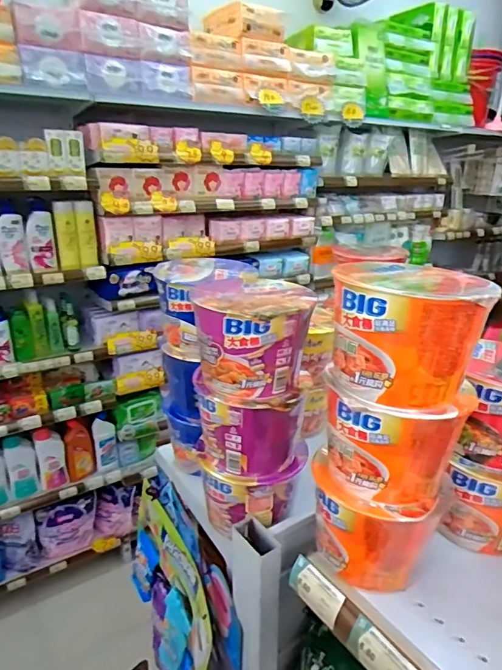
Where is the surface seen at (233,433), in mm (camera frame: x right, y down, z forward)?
(-20, 113, 541)

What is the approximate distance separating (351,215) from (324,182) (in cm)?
20.7

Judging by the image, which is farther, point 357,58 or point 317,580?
point 357,58

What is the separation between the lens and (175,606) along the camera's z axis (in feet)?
2.599

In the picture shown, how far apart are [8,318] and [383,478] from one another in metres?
1.337

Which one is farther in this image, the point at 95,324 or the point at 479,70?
the point at 479,70

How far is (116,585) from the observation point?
181.9cm

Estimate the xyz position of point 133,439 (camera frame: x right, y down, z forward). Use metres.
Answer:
(-0.460, 0.408, 1.849)

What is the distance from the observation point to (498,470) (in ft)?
1.712

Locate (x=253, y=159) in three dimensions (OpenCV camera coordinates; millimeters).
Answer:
(8, -626, 1686)

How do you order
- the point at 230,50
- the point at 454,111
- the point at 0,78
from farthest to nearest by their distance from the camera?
the point at 454,111 → the point at 230,50 → the point at 0,78

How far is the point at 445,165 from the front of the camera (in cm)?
253.2

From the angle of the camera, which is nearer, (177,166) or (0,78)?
(0,78)

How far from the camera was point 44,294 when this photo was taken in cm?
143.1

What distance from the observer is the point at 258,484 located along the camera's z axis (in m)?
0.571

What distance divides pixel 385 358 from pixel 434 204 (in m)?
2.253

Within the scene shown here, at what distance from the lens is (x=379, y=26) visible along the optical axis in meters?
1.902

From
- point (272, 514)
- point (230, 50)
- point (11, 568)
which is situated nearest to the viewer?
point (272, 514)

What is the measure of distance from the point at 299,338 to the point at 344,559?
23.3 cm

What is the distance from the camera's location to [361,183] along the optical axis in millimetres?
2126

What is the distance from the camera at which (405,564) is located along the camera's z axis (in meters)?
0.475

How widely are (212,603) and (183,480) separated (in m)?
0.176

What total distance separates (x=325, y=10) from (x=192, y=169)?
1098mm
